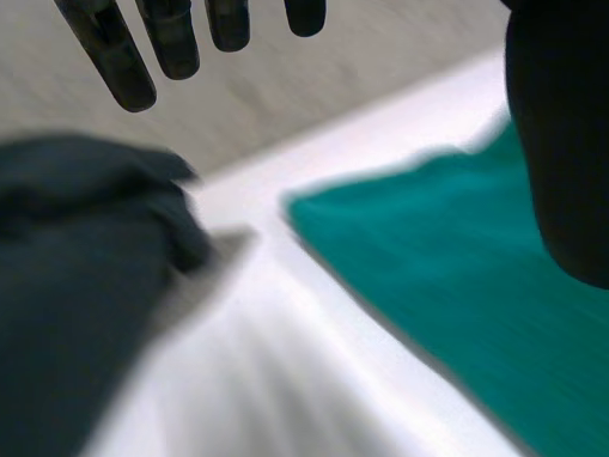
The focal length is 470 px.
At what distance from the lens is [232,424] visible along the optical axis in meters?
0.276

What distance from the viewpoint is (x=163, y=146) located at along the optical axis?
0.709 metres

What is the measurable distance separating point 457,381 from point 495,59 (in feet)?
2.658

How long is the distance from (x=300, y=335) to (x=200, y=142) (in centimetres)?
48.1

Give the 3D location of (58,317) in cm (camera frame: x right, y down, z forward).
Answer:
(-15.3, 5.5, 29.8)

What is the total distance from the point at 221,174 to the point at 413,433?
58.3 cm

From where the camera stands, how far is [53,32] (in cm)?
61.1

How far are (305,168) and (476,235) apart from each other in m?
0.359

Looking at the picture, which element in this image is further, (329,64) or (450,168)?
(329,64)

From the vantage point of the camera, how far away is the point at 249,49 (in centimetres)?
71.6

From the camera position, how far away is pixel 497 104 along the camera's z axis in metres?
0.699

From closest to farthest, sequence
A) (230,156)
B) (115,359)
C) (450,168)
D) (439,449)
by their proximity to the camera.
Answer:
1. (439,449)
2. (115,359)
3. (450,168)
4. (230,156)

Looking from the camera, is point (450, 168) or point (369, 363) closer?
point (369, 363)

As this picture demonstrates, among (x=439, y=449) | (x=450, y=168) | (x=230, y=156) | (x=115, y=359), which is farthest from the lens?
(x=230, y=156)

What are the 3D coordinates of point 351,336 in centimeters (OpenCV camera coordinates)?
(3.1, 7.1, 30.9)

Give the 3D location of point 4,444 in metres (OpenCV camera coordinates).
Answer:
(-0.152, 0.109, 0.245)

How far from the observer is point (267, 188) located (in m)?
0.654

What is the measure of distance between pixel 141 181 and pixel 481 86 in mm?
613

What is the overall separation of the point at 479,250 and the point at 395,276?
0.217 ft

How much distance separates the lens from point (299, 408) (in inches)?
10.68

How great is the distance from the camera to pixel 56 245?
1.148ft

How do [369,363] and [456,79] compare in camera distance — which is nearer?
[369,363]

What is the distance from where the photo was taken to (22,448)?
251 mm
